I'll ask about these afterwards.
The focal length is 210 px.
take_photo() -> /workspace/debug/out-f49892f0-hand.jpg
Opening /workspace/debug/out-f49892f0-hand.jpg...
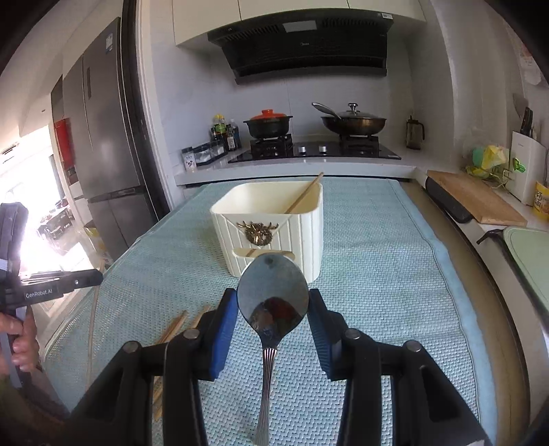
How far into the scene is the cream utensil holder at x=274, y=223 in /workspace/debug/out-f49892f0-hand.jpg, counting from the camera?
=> 10.7 in
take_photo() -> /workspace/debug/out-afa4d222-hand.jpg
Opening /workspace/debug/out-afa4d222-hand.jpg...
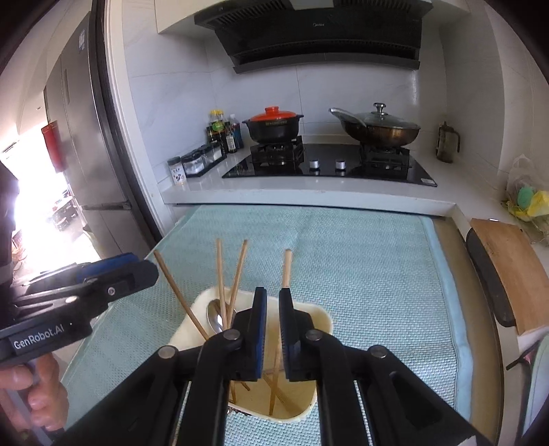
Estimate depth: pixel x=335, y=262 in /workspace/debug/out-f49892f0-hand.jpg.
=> 14.1 in
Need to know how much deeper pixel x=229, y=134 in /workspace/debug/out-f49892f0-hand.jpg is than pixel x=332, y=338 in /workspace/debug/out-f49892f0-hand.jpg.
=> 43.2 in
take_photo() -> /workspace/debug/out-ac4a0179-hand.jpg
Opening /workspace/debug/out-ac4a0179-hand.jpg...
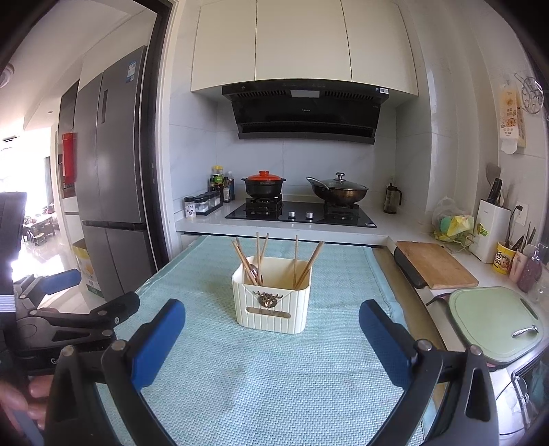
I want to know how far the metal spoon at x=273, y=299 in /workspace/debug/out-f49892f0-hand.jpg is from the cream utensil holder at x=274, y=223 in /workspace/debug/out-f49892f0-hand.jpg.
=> 6.6 in
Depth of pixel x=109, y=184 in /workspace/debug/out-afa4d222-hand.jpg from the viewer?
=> 29.5 in
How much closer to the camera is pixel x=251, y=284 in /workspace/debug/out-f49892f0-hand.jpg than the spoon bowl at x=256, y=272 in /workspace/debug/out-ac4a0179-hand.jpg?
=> 15.1 in
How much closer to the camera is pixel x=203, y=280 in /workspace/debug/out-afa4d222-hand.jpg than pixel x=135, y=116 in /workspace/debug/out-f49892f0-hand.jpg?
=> 9.6 in
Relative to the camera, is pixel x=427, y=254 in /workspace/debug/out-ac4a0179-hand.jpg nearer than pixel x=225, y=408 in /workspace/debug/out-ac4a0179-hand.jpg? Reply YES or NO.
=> NO
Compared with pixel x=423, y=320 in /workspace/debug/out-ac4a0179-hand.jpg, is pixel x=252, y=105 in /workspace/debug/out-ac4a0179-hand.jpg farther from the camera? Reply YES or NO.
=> YES
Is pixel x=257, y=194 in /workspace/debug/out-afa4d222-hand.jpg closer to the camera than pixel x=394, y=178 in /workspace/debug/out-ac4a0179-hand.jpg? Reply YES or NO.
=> YES
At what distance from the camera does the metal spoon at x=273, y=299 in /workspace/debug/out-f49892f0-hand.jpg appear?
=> 4.4 in
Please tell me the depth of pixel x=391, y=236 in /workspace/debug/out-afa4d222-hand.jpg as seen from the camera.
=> 17.7 in
